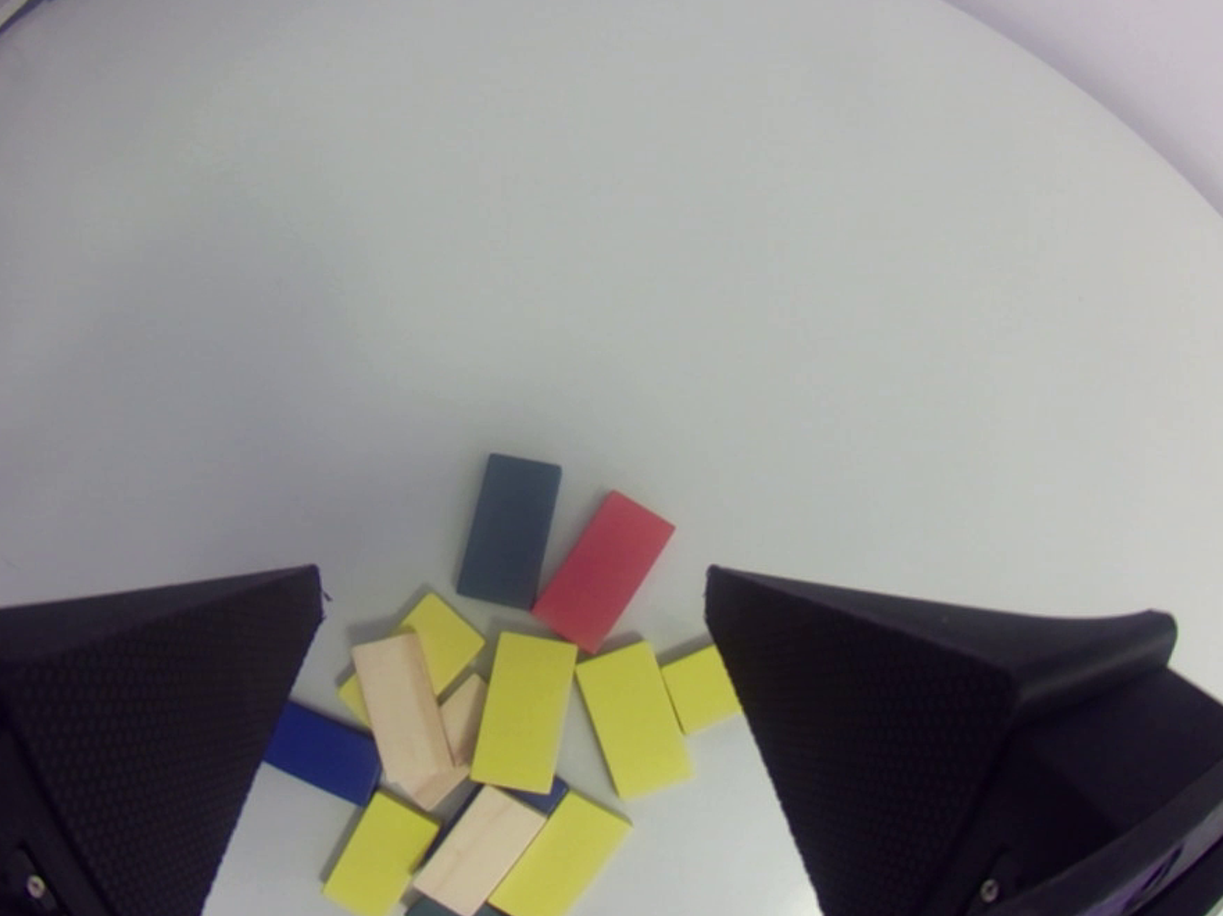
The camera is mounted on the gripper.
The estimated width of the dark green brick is 2.2 centimeters.
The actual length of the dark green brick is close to 4.2 centimeters.
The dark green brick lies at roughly 17.8 centimeters from the camera.
